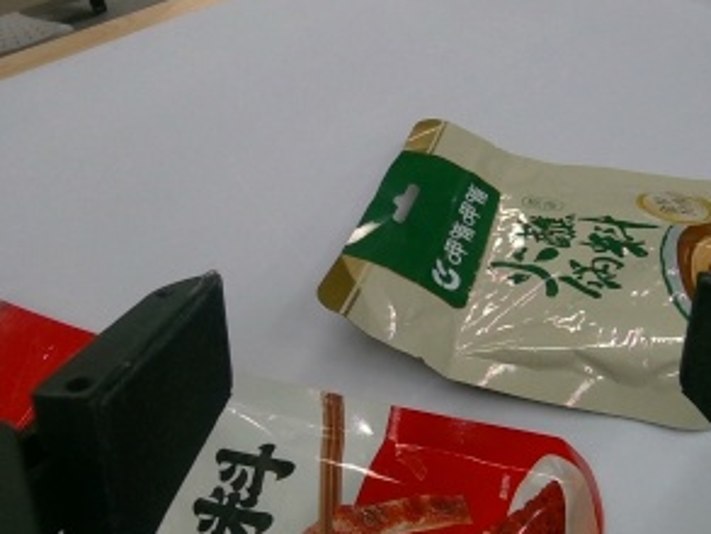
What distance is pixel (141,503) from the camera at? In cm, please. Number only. 7.1
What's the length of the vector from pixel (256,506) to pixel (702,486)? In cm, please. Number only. 12.7
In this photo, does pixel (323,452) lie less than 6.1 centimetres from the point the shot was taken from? No
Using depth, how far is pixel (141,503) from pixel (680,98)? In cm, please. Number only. 30.5
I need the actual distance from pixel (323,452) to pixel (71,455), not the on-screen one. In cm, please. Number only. 9.6
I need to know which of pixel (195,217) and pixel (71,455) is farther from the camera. pixel (195,217)
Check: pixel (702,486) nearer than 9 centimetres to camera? No
